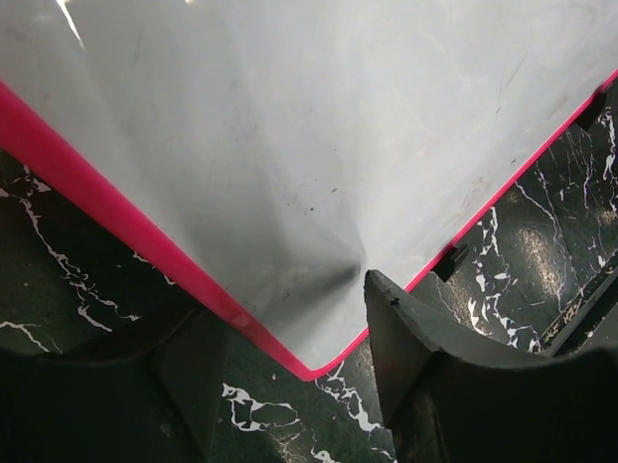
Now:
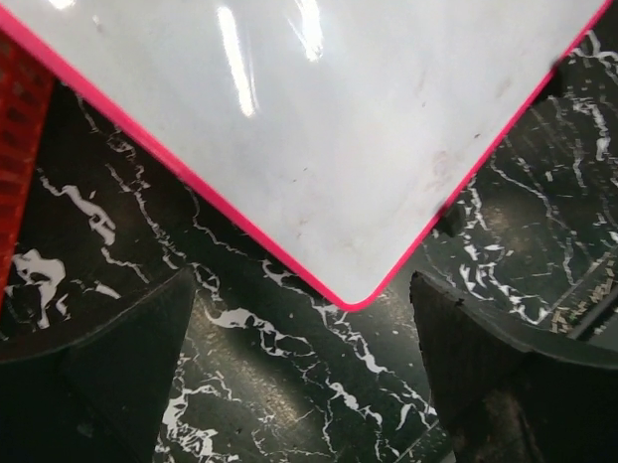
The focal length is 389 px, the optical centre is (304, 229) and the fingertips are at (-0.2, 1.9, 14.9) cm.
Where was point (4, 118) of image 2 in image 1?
out of view
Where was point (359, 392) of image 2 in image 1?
[347, 457]
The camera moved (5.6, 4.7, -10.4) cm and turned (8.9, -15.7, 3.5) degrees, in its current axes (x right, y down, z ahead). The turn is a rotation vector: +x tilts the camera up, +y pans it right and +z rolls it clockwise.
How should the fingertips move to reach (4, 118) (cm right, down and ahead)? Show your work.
In image 1: out of view, so can't triangulate
Estimated depth: about 21.6 cm
Right of the camera: about -16.9 cm
Down from the camera: about -6.2 cm
Offset = (right, down, depth) - fingertips = (-16.9, -6.2, 21.6) - (-0.2, 1.9, 14.9) = (-16.7, -8.1, 6.7) cm
Would the fingertips close on that exact spot? no
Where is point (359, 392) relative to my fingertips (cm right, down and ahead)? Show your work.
In image 1: (347, 457)
Lens distortion: small
Without the rotation = (347, 457) rotated by (-8.9, 15.7, -3.5) degrees = (494, 564)
Disparity in y = 564 - 392 = 172 px
Pixels from centre = 564 - 229 = 335 px
Depth = (focal length * move down - pixels from centre * move ahead) / disparity = (389 * 4.7 - 335 * (-10.4)) / 172 = (1828.3 - (-3484)) / 172 = 5312.3 / 172 = 30.9 cm
Right of the camera: about 4.4 cm
Down from the camera: about 13.1 cm
Offset = (right, down, depth) - fingertips = (4.4, 13.1, 30.9) - (-0.2, 1.9, 14.9) = (4.6, 11.2, 16.0) cm
Would the fingertips close on that exact spot? no
